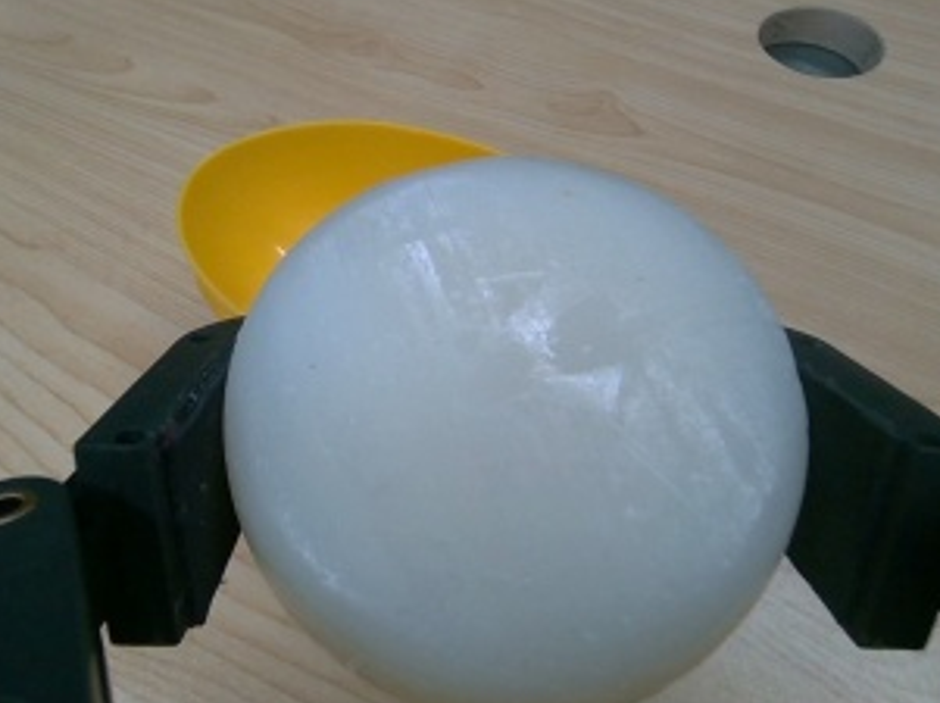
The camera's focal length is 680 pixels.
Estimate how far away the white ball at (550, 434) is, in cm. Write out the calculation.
Actual size ≈ 6.5 cm
Endpoints: (226, 434), (804, 434)
Apparent size = 804 - 226 = 578 px
Distance = focal length × actual size / apparent size = 680 × 6.5 / 578 = 7.6 cm
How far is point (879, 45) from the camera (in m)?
0.28
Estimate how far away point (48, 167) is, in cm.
26.6
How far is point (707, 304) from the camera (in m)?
0.08
